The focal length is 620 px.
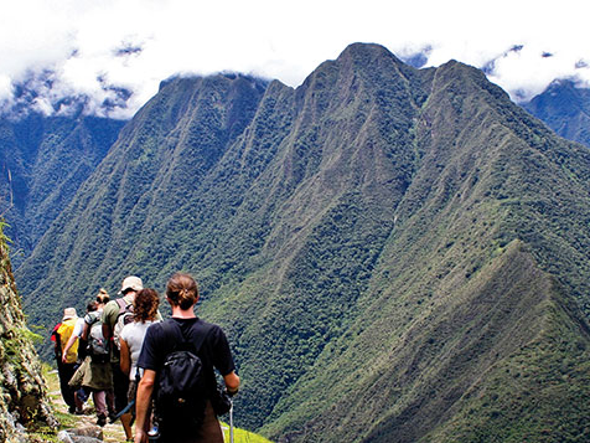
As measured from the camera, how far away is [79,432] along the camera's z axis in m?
11.3

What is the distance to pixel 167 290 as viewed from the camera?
6.31 meters

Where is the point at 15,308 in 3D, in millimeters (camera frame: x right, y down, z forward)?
(-4771, 1495, 10585)

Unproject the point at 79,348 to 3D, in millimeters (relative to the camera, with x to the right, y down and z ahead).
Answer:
(-4131, 2443, 11848)

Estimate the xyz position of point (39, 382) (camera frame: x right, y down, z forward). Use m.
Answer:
(-3.93, 2.49, 9.46)

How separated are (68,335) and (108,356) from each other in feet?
6.88

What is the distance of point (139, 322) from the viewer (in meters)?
8.96

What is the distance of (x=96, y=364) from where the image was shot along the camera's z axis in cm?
1131

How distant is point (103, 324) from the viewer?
10.5m

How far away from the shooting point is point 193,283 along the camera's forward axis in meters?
6.42

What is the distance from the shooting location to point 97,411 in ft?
41.5

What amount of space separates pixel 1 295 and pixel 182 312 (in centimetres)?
434

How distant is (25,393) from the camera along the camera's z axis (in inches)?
340

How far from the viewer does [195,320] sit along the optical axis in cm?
653
